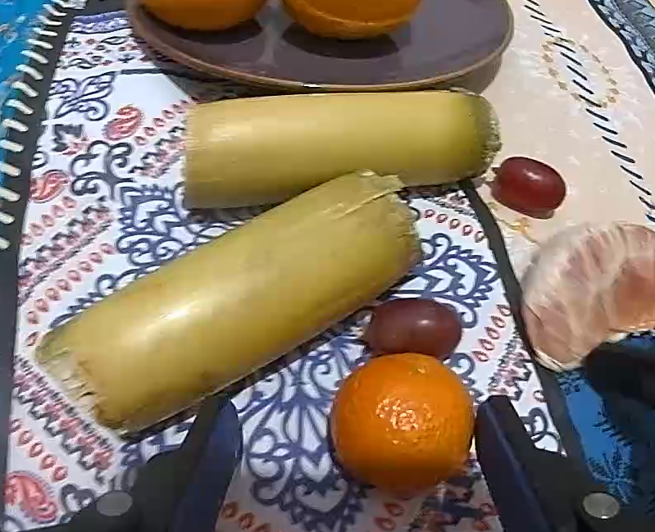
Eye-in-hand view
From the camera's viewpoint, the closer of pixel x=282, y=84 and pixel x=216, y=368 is pixel x=216, y=368.
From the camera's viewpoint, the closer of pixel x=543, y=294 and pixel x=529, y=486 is pixel x=529, y=486.
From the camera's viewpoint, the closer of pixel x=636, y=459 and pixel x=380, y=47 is pixel x=636, y=459.
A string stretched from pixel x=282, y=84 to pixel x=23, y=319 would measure 12.1 centimeters.
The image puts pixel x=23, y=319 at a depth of 14.0 centimeters.
